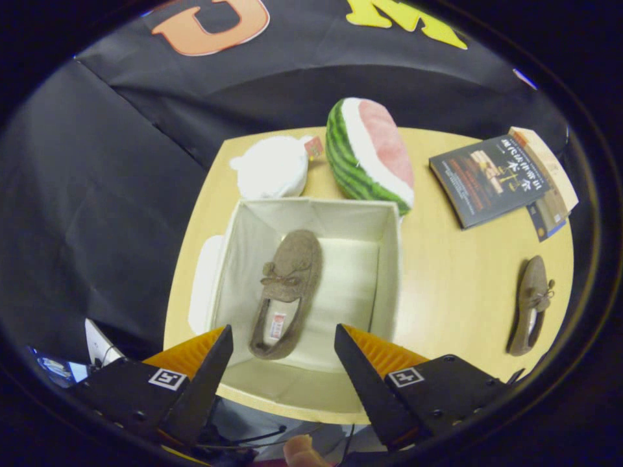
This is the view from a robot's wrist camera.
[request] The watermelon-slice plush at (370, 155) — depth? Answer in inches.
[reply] 11.5 in
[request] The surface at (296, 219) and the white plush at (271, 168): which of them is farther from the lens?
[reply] the white plush at (271, 168)
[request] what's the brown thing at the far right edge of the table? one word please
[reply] shoe
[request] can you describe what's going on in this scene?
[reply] a gripper with two dark jaws and orange pads is reaching over a light wooden table covered in assorted items. an open pale bin sits in the middle with something inside it, and other things are spread around it. dark fabric hangs behind the table with some big colorful letters on it.
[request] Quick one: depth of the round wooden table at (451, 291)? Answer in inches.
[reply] 11.8 in
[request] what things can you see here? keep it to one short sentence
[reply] a pale storage bin, two brown shoes, a watermelon plush, a round white plush, some books and a gripper on or around a wooden table.
